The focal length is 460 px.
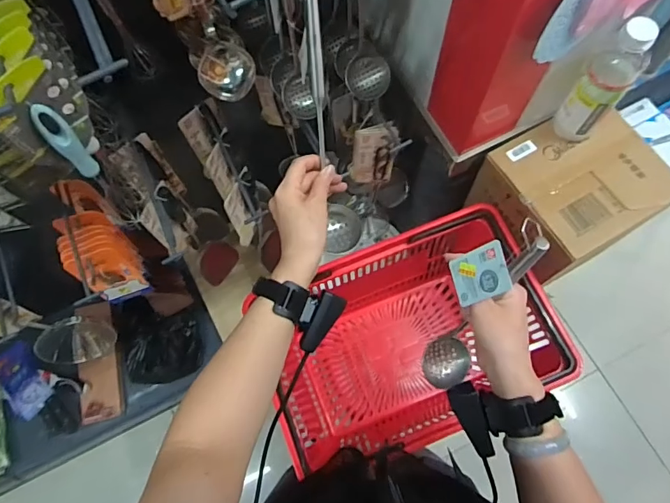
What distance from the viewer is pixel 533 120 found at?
724mm

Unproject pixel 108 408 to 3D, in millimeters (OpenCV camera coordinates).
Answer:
(-623, 433, 1269)

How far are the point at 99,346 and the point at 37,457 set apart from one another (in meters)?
0.48

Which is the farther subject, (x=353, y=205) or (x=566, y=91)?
(x=353, y=205)

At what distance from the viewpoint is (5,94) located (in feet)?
1.30

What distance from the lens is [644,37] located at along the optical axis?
0.56m

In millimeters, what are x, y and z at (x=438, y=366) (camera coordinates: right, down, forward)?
(135, 149, 601)

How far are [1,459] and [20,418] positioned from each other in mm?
110

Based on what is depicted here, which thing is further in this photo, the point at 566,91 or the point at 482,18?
the point at 566,91

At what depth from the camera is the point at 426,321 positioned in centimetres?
100.5

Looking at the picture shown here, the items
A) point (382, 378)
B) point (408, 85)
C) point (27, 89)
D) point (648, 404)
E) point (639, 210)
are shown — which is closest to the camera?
point (27, 89)

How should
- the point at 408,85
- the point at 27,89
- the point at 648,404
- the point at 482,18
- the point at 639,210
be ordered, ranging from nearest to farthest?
the point at 27,89, the point at 482,18, the point at 639,210, the point at 408,85, the point at 648,404

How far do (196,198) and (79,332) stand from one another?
0.39 metres

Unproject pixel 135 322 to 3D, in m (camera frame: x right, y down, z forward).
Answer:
(-0.569, 0.201, 1.317)

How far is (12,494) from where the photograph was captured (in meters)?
1.39

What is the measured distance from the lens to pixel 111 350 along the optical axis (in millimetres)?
1300

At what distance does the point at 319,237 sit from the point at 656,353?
1.36 metres

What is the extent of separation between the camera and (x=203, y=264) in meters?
0.99

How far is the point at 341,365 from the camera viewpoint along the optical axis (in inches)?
39.06

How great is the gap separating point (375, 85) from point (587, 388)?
3.983 ft

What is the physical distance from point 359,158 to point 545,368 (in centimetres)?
46.9

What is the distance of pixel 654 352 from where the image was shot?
1381mm

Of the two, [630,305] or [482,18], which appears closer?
[482,18]
